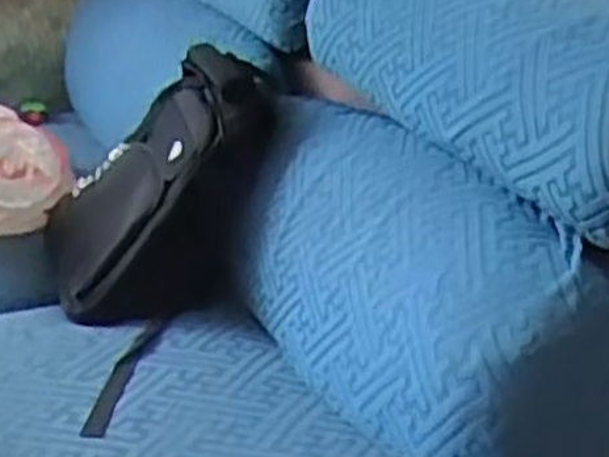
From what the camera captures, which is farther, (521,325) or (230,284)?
(230,284)

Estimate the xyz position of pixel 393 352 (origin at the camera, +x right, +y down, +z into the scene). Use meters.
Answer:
(0.099, 0.139, 1.066)

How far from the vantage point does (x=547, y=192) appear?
3.456ft

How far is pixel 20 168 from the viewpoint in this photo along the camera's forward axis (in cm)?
177.1

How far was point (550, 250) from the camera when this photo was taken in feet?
3.275

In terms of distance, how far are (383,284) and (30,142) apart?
2.905ft

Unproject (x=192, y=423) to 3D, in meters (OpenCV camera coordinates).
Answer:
(-0.134, 0.233, 1.151)

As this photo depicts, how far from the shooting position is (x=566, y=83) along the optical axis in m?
1.037

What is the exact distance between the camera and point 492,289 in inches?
38.63

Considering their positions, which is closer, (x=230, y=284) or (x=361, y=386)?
(x=361, y=386)

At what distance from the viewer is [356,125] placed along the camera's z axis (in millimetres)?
1355

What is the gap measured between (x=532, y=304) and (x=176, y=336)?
54.7cm

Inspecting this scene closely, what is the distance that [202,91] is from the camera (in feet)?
4.912

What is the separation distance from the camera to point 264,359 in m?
1.289

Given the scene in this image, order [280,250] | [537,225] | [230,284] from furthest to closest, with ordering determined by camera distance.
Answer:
[230,284] > [280,250] > [537,225]

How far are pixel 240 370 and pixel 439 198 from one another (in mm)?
353

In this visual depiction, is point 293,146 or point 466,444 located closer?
point 466,444

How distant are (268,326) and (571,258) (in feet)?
1.608

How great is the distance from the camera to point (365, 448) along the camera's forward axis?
110.0 centimetres

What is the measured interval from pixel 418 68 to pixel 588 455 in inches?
21.40

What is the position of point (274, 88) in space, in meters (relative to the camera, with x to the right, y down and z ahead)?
(-0.049, -0.232, 1.583)

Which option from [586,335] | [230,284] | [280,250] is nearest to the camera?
[586,335]

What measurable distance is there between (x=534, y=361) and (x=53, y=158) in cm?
108.4
